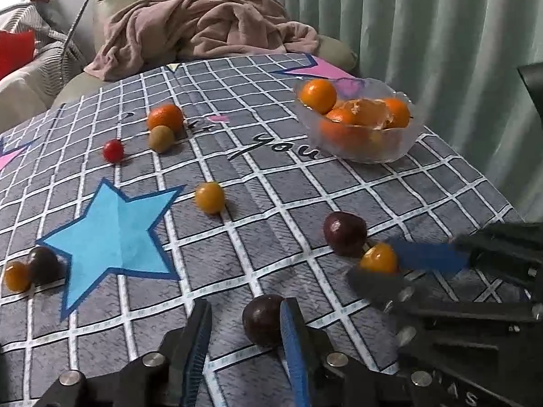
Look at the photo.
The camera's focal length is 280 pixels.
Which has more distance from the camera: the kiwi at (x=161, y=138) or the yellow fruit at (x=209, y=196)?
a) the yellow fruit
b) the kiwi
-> b
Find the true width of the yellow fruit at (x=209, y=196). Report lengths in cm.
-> 2.2cm
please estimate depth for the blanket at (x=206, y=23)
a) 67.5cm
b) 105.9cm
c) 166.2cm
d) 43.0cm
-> a
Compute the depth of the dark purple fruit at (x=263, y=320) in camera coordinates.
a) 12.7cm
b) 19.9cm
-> a
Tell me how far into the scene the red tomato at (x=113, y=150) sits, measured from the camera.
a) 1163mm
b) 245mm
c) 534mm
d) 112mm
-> b
